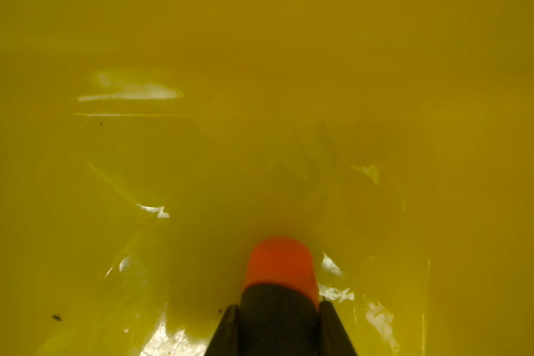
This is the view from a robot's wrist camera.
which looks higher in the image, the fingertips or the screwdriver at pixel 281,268 The screwdriver at pixel 281,268
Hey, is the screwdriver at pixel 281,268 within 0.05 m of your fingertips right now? Yes
